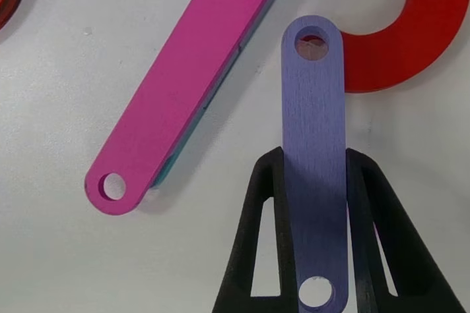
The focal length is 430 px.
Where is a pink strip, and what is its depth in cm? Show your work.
Pixel: (214, 27)
Edges: (161, 52), (217, 86)
Span in the image = √((217 - 161)² + (86 - 52)²) = 66 px
True span ≈ 2.1 cm
Depth = focal length × true span / span in the image = 430 × 2.1 / 66 = 13.7 cm
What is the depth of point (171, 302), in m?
0.158
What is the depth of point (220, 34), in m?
0.137
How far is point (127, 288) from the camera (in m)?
0.159
